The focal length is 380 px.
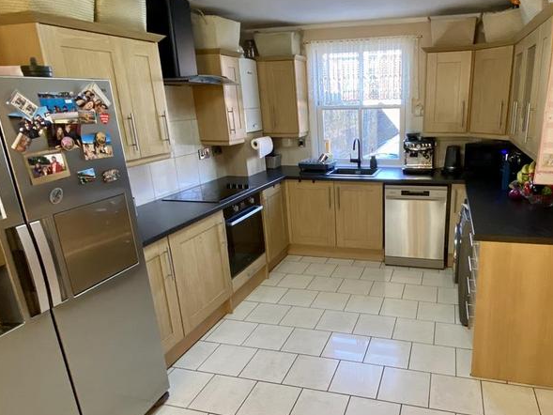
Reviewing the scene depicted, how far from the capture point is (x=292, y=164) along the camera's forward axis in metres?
4.53

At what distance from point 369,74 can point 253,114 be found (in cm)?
128

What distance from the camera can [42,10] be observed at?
212 centimetres

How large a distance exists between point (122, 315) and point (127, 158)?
990 mm

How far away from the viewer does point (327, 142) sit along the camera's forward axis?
14.0 ft

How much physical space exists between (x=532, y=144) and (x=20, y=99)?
2.46m

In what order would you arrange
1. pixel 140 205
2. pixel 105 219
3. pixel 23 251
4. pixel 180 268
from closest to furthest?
pixel 23 251 → pixel 105 219 → pixel 180 268 → pixel 140 205

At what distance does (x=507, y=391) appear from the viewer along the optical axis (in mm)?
1914

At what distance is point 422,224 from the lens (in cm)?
341

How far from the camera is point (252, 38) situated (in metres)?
4.26

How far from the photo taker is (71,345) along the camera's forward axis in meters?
1.79

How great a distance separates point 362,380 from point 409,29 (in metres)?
3.27

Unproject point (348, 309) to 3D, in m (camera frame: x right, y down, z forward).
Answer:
(0.61, 0.83, 3.01)

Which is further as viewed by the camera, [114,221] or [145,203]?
[145,203]

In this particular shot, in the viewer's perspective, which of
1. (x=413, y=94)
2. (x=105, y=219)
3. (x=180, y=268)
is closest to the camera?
(x=105, y=219)

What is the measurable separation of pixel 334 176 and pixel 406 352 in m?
1.89

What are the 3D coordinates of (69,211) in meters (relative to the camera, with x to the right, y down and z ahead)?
(-0.80, 0.02, 1.74)

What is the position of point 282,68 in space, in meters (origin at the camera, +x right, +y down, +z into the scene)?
(0.11, -1.39, 3.92)

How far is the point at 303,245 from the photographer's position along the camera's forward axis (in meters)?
4.15

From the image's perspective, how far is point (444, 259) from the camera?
3.44m

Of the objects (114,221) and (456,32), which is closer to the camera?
(114,221)

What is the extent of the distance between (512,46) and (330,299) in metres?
2.58

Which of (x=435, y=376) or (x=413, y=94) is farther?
(x=413, y=94)
